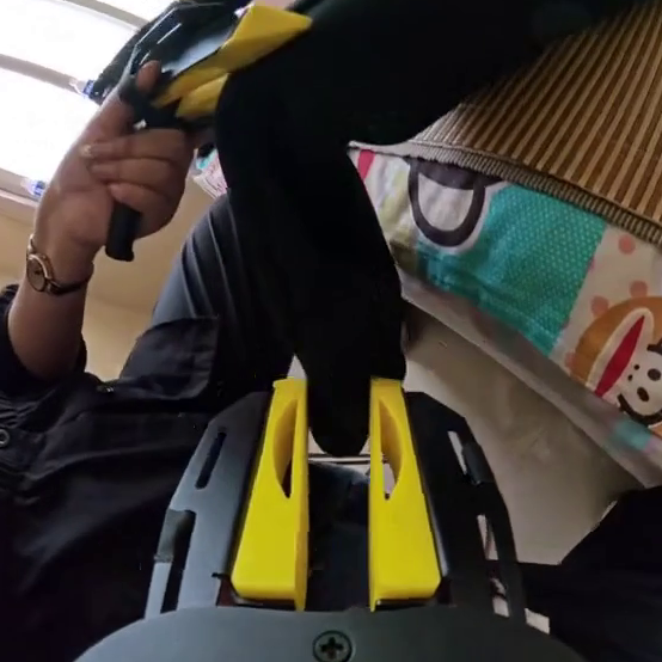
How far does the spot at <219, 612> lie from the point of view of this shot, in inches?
1.6 inches
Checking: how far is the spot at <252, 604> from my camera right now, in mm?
50 millimetres
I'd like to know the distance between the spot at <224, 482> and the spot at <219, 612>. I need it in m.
0.035 metres
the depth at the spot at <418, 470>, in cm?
7.9 centimetres
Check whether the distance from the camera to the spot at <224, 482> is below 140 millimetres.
Yes
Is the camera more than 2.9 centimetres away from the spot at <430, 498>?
Yes
